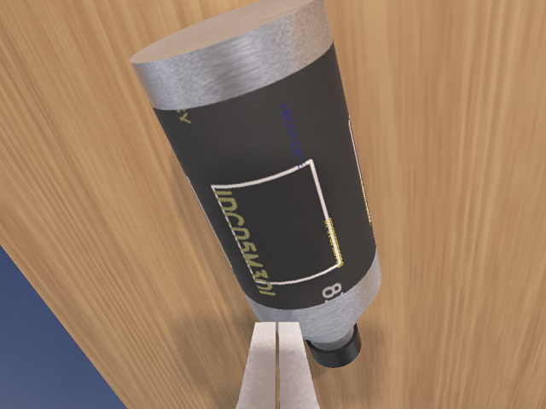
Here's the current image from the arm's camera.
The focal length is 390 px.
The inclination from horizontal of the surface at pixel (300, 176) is 36 degrees.
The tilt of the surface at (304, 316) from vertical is 84 degrees.
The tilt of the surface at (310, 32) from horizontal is 65 degrees.
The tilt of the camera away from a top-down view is 39 degrees.
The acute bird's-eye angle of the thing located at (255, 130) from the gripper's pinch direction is 73 degrees.
